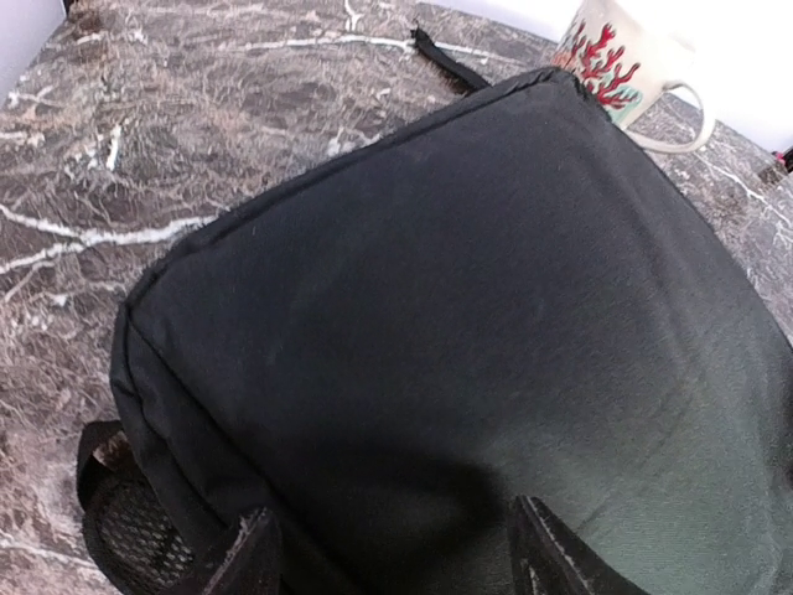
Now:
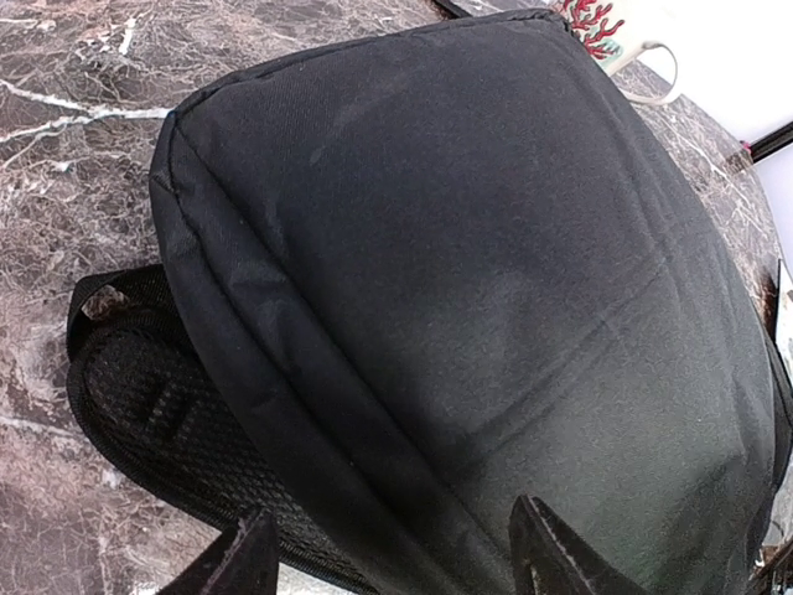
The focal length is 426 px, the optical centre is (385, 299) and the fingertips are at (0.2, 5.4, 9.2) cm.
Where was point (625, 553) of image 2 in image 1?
out of view
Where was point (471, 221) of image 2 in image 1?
[456, 412]
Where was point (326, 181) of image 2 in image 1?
[286, 385]
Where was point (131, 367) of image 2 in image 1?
[141, 516]
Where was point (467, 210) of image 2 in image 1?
[452, 397]
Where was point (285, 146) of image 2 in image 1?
[240, 344]
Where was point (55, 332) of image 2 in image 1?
[70, 471]
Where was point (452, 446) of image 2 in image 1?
out of view
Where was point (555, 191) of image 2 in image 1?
[564, 341]
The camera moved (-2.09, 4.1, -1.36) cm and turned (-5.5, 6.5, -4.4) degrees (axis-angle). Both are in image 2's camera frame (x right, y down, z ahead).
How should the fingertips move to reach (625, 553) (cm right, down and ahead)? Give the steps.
Same point in image 1: out of view, so can't triangulate
Estimated depth ~ 11.7 cm
Right of the camera ~ 8.6 cm
Down from the camera ~ 9.1 cm
Offset = (right, down, depth) - fingertips = (8.6, 9.1, 11.7) - (0.2, 5.4, 9.2) = (8.4, 3.7, 2.5) cm
Between the fingers? no
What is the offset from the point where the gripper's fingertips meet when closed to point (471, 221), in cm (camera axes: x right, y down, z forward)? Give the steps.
Same point in image 1: (456, 412)
Lens distortion: small
Without the rotation = (456, 412) rotated by (5.5, -6.5, 4.4) degrees = (399, 371)
Shift in y = 371 - 221 = 150 px
Pixels from centre = 371 - 299 = 72 px
Depth = (focal length * move down - pixels from centre * move ahead) / shift = (426 * 4.1 - 72 * (-1.36)) / 150 = (1746.6 - (-97.92)) / 150 = 1844.52 / 150 = 12.3 cm
Right of the camera = (x - centre x) * depth / focal length = (471 - 385) * 12.3 / 426 = 2.5 cm
Down from the camera = (y - centre y) * depth / focal length = (221 - 299) * 12.3 / 426 = -2.3 cm
Offset = (right, down, depth) - fingertips = (2.5, -2.3, 12.3) - (0.2, 5.4, 9.2) = (2.3, -7.7, 3.1) cm
Between the fingers? no
